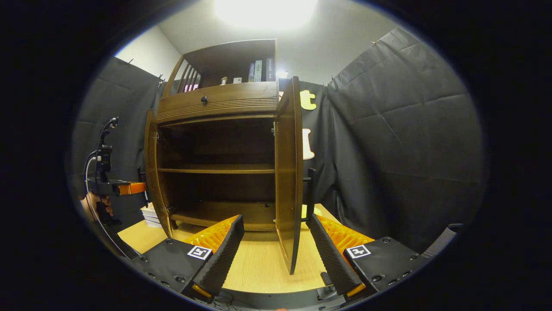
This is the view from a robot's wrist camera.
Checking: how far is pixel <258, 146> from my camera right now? Looks like 77.7 centimeters.
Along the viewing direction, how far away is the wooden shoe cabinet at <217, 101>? Roughly 43.6 centimeters from the viewpoint.
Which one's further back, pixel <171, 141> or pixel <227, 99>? My answer is pixel <171, 141>.
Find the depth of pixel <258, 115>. It's about 45.6 centimeters away.
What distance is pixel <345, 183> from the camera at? Depth: 100.7 centimeters.
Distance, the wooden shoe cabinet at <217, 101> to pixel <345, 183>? About 106.4 centimeters apart.
